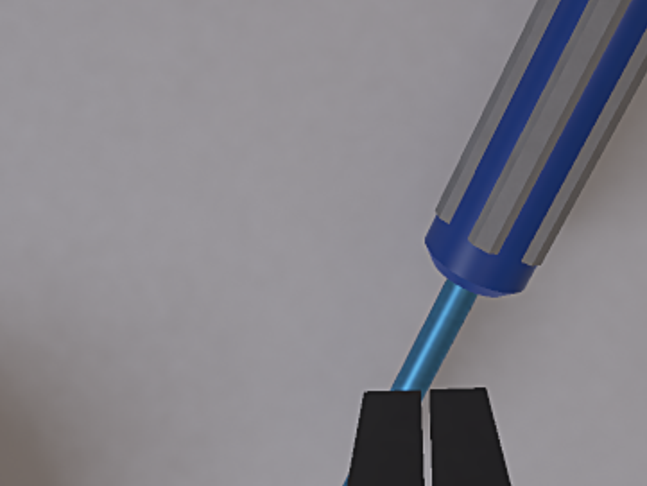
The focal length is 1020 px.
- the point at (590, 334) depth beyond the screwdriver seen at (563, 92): 4.9 cm.
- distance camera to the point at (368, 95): 19.2 cm.
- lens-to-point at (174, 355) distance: 21.5 cm.
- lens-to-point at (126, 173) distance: 19.6 cm.
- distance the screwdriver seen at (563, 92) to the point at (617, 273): 5.7 cm.
